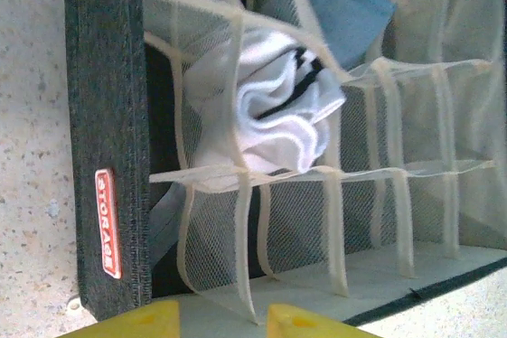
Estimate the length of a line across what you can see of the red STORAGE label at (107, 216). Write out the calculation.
True size ≈ 4.6 cm
Endpoints: (103, 169), (113, 277)
Size in the image = √((113 - 103)² + (277 - 169)²) = 108 px
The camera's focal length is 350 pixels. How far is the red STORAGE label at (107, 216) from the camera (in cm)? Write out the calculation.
Depth = focal length × true size / size in the image = 350 × 4.6 / 108 = 14.9 cm
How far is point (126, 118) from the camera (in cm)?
12.6
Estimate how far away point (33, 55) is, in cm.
20.0
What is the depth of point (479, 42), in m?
0.29
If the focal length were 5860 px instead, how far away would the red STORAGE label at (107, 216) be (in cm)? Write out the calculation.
Depth = focal length × true size / size in the image = 5860 × 4.6 / 108 = 249.6 cm
